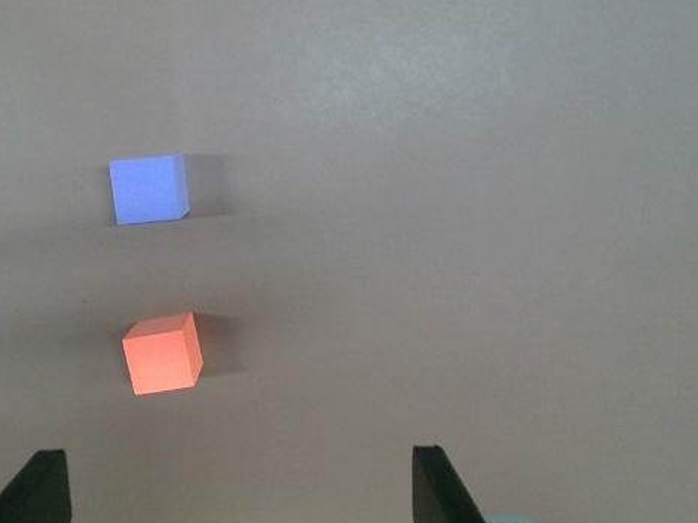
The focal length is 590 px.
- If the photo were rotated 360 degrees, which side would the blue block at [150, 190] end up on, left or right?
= left
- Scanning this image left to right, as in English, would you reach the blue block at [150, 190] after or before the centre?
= before
